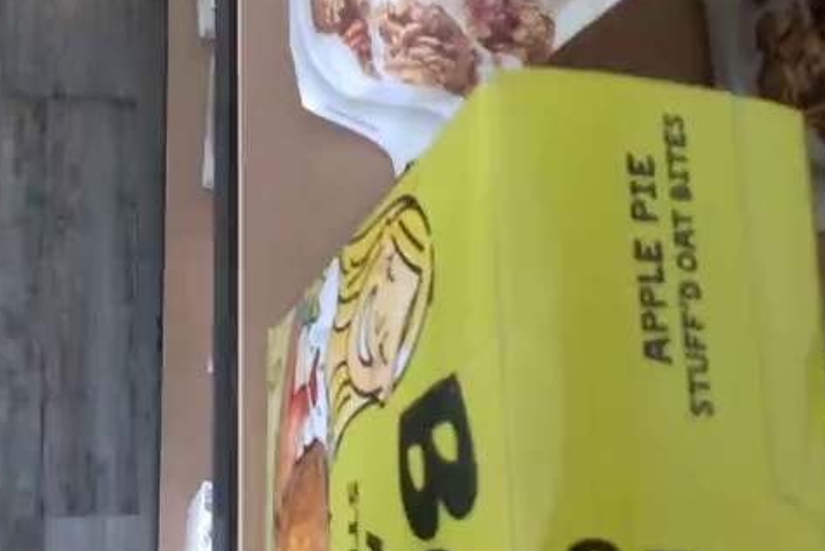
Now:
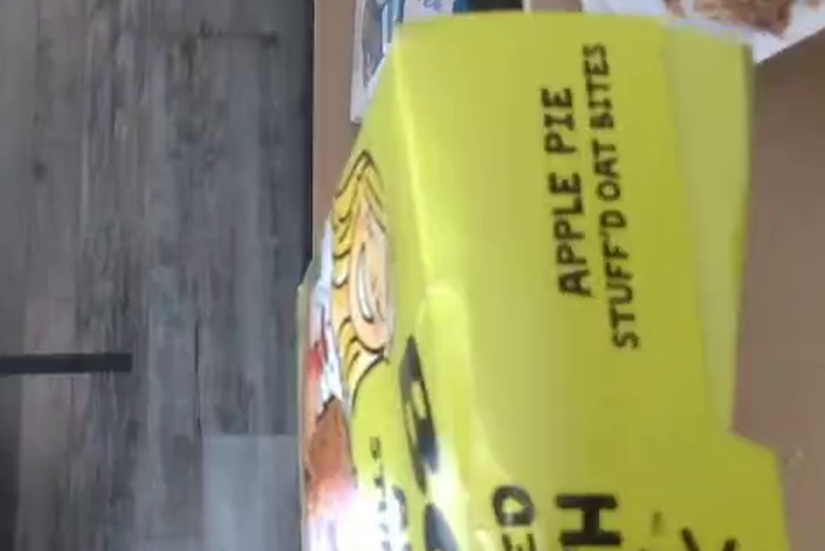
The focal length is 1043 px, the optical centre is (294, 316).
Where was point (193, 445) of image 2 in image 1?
[35, 529]
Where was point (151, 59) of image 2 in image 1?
[1, 123]
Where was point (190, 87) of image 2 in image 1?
[41, 151]
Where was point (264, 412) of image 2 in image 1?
[115, 491]
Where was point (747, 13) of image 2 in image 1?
[438, 74]
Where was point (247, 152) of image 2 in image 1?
[101, 218]
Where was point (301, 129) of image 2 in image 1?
[158, 195]
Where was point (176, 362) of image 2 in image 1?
[19, 439]
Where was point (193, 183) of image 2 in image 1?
[43, 250]
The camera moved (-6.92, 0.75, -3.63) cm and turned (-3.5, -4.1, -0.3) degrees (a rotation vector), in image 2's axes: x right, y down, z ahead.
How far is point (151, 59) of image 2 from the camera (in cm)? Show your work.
Same point in image 1: (1, 123)
Lens distortion: small
Without the rotation = (1, 123) rotated by (3.5, 4.1, 0.3) degrees = (78, 59)
Shift in x = 78 - 151 = -73 px
Pixels from centre = 78 - 294 = -216 px
Depth = (focal length * move right - pixels from centre * move ahead) / shift = (1043 * (-6.92) - (-216) * (-3.63)) / (-73) = (-7217.56 - 784.08) / (-73) = -8001.64 / (-73) = 109.6 cm
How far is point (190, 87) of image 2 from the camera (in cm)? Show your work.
Same point in image 1: (41, 151)
Lens distortion: small
Without the rotation = (41, 151) rotated by (3.5, 4.1, 0.3) degrees = (117, 87)
Shift in x = 117 - 190 = -73 px
Pixels from centre = 117 - 294 = -177 px
Depth = (focal length * move right - pixels from centre * move ahead) / shift = (1043 * (-6.92) - (-177) * (-3.63)) / (-73) = (-7217.56 - 642.51) / (-73) = -7860.07 / (-73) = 107.7 cm
